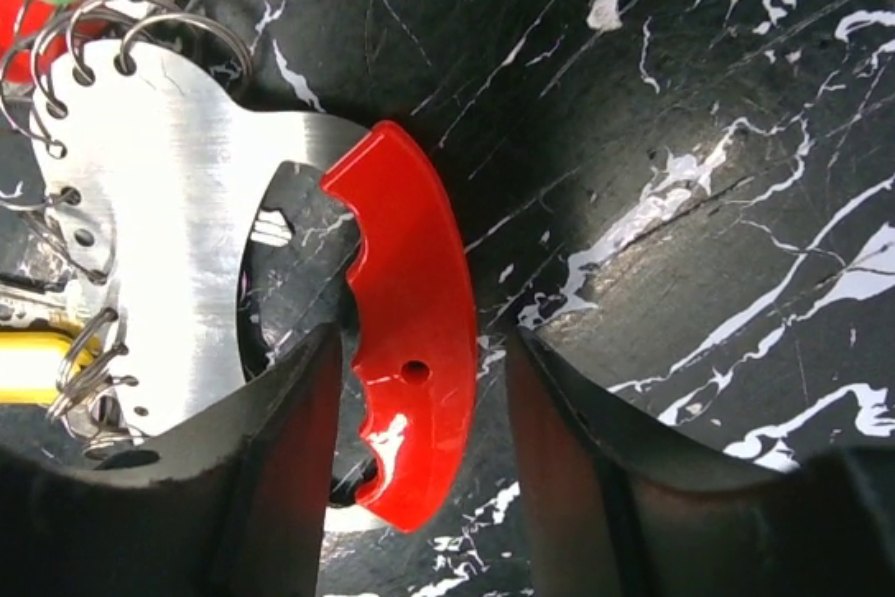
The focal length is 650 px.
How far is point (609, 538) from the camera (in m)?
0.060
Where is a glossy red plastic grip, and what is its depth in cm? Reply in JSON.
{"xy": [410, 329], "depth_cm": 14.3}
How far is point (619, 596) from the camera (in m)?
0.063
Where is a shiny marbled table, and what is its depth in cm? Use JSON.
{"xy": [686, 50], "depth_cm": 11.7}
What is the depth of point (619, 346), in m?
0.151
